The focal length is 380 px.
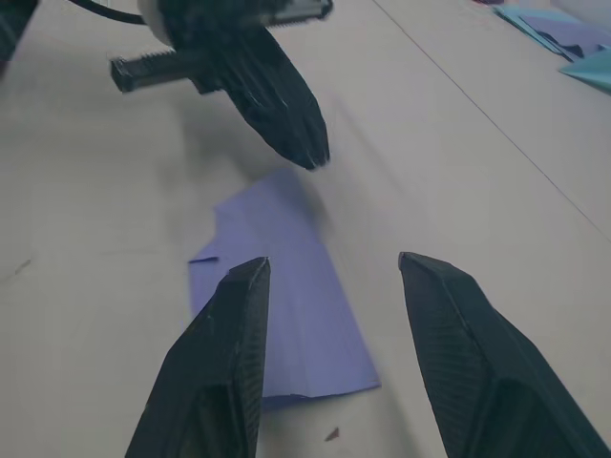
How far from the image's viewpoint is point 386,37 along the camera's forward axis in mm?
398

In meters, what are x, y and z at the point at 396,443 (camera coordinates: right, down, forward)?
(0.036, 0.085, 0.145)

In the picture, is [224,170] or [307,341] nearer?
[307,341]

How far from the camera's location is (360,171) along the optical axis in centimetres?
24.9

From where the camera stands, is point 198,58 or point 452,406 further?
point 198,58

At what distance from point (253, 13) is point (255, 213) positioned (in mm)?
99

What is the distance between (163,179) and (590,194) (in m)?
0.301

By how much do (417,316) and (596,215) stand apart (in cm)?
24.8

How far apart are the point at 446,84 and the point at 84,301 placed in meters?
0.342

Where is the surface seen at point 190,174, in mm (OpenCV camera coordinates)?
(-68, -31, 222)

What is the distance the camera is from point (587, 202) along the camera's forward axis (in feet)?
0.878

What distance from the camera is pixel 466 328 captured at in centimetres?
6.6

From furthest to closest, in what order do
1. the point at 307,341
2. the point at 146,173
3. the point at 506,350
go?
the point at 146,173 > the point at 307,341 > the point at 506,350

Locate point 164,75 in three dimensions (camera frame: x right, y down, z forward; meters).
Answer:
(-0.065, -0.069, 0.170)

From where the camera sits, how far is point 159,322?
0.163 m

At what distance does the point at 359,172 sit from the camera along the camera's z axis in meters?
0.248

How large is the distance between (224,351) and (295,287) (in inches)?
4.75

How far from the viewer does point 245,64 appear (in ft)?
0.547

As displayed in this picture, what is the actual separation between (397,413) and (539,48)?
0.498 metres

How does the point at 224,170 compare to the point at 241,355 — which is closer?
the point at 241,355

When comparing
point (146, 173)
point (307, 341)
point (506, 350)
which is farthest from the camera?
point (146, 173)

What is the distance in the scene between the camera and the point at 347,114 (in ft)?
0.952

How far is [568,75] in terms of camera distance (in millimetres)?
418
